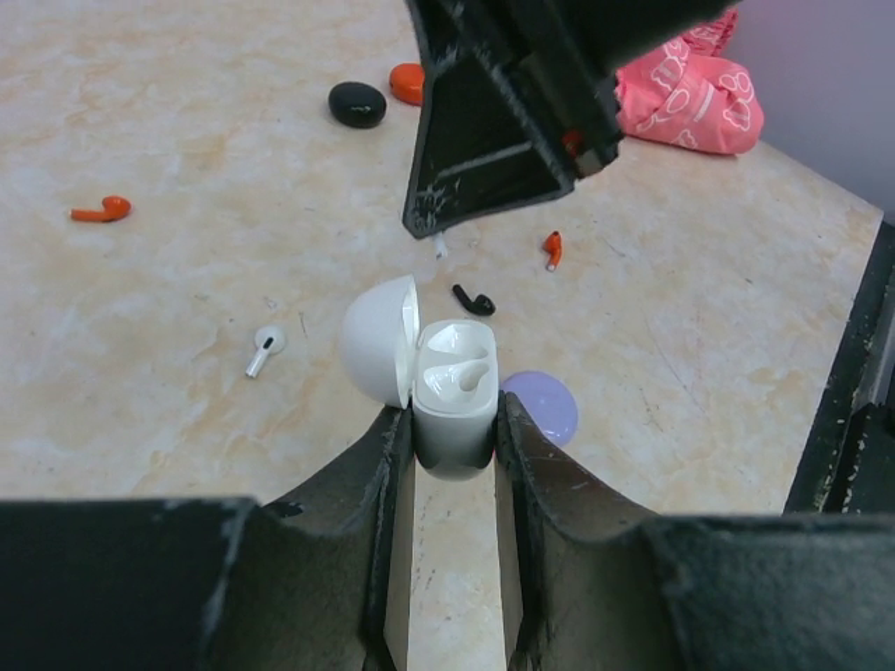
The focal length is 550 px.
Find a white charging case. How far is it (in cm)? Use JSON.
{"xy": [442, 366], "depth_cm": 13.0}
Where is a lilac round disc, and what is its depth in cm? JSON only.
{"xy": [546, 397], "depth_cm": 30.9}
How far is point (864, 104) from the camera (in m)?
0.62
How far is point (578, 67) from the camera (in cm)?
16.1
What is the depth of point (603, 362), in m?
0.36
